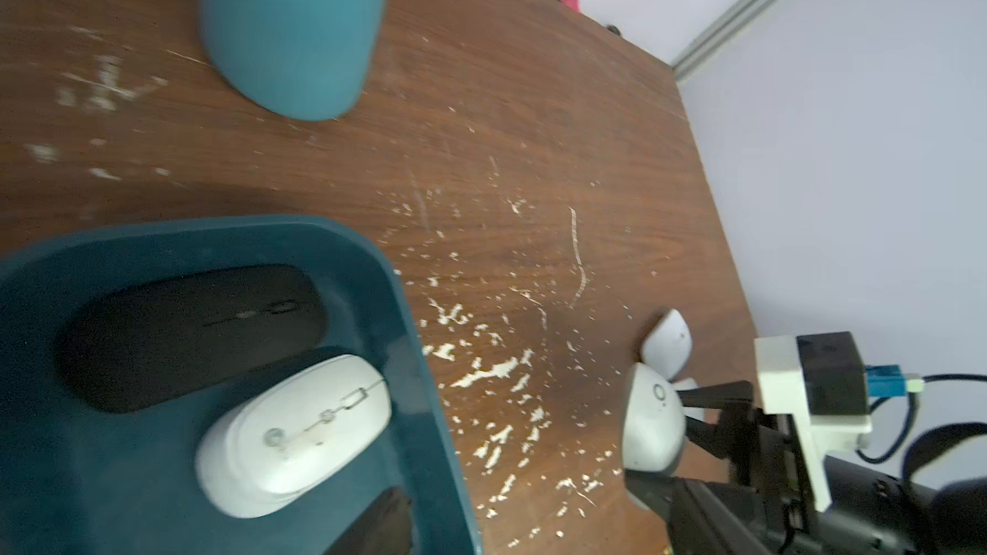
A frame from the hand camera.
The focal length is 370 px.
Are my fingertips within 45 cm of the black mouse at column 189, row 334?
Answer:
yes
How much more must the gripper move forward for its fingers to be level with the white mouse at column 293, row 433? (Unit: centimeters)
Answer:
8.4 cm
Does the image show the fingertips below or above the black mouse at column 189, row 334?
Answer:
below
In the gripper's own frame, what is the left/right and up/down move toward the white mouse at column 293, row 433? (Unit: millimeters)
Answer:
129 mm left, 65 mm down
